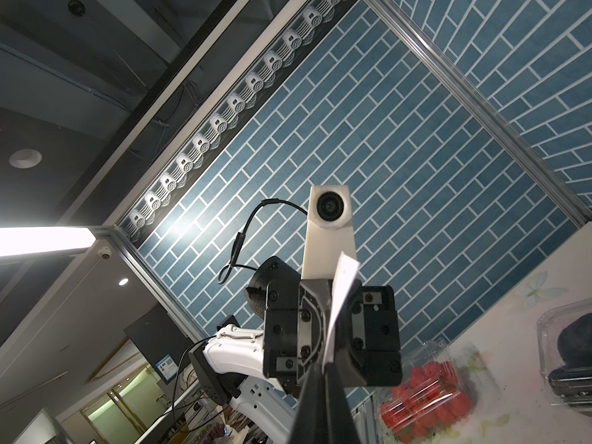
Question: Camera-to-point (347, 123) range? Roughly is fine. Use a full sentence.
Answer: Point (347, 123) lies at roughly 28in from the camera.

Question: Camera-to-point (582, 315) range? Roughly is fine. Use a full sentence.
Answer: Point (582, 315) lies at roughly 13in from the camera.

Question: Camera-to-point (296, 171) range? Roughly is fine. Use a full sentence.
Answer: Point (296, 171) lies at roughly 29in from the camera.

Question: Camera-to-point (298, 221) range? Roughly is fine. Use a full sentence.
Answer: Point (298, 221) lies at roughly 29in from the camera.

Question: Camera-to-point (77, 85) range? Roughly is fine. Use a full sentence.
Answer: Point (77, 85) lies at roughly 74in from the camera.

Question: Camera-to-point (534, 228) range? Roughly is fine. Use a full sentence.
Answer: Point (534, 228) lies at roughly 25in from the camera.

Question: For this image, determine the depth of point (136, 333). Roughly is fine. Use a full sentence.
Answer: Point (136, 333) appears at a camera distance of 35in.

